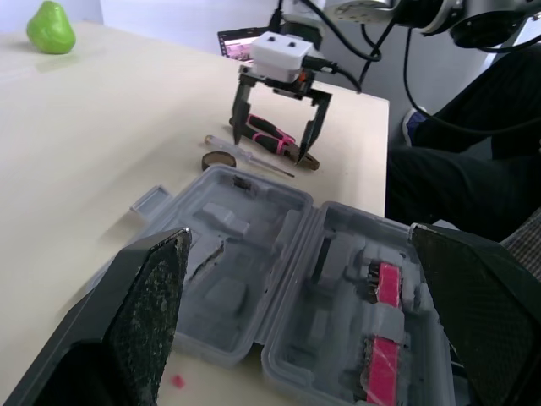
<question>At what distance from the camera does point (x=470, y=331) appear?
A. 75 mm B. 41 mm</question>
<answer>A.</answer>
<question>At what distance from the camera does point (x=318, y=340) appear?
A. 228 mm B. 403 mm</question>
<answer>A.</answer>
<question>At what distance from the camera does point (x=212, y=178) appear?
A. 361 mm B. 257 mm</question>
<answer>A.</answer>
